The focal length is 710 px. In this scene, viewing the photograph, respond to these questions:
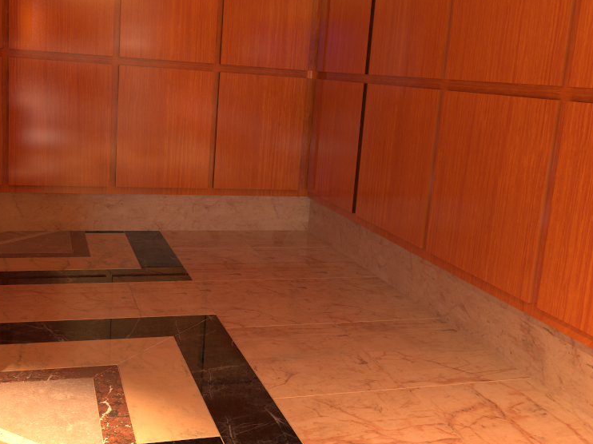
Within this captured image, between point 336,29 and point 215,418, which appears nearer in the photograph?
point 215,418

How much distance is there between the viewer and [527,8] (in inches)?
105

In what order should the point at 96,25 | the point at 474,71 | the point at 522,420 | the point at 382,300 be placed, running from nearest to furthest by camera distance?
the point at 522,420
the point at 474,71
the point at 382,300
the point at 96,25

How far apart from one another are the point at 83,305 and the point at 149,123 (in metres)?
1.61

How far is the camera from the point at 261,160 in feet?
15.3

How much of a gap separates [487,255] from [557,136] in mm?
585

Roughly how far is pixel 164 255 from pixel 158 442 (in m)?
2.06

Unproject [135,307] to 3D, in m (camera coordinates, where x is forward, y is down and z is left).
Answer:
(3.13, 0.38, 0.71)

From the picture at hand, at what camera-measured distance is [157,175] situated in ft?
14.6

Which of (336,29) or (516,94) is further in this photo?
(336,29)

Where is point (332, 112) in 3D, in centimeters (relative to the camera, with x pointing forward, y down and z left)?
(442, -69, -22)

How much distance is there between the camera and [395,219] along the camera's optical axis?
364cm

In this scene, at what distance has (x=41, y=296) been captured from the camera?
317cm

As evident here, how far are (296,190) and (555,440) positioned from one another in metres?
2.84

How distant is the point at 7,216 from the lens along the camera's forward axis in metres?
4.26

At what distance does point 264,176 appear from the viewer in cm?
471

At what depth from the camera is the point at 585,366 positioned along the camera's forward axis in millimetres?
2477

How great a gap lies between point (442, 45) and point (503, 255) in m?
1.03

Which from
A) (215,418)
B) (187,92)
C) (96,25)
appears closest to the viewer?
(215,418)

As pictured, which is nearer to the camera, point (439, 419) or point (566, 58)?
point (439, 419)

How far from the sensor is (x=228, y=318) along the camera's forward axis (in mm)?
3098

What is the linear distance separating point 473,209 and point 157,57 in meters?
2.27

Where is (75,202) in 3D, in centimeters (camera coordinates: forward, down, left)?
(438, -12, 138)
